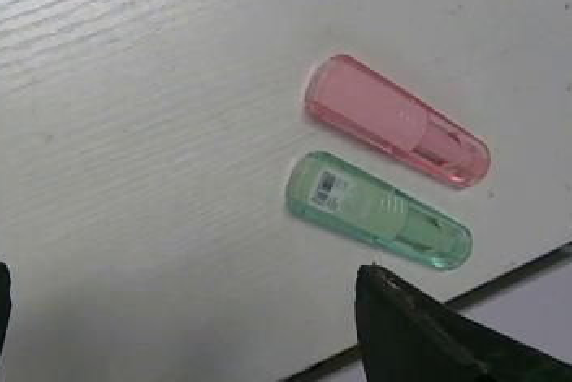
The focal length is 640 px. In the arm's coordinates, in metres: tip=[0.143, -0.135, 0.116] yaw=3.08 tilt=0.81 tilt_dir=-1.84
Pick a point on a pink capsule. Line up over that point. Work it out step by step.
Pink capsule: at (350, 98)
Where the gripper would land: (134, 222)
Gap right in the picture ≈ 0.085 m
Gap up in the picture ≈ 0.049 m
Picture right, in the arm's axes = (cos(yaw), sin(yaw)) = (cos(3.08), sin(3.08)) = (-0.998, 0.062)
Picture up, in the arm's axes = (-sin(yaw), cos(yaw)) = (-0.062, -0.998)
Move = gap right * picture right + gap up * picture up = 0.085 * (-0.998, 0.062) + 0.049 * (-0.062, -0.998) = (-0.088, -0.044) m
New position = tip + move = (0.143, -0.135) + (-0.088, -0.044) = (0.055, -0.179) m
Distance to move = sqrt((-0.088)^2 + (-0.044)^2) = 0.098 m
Lined up before the move (within 0.02 m)? 0.098 >= 0.02, so no
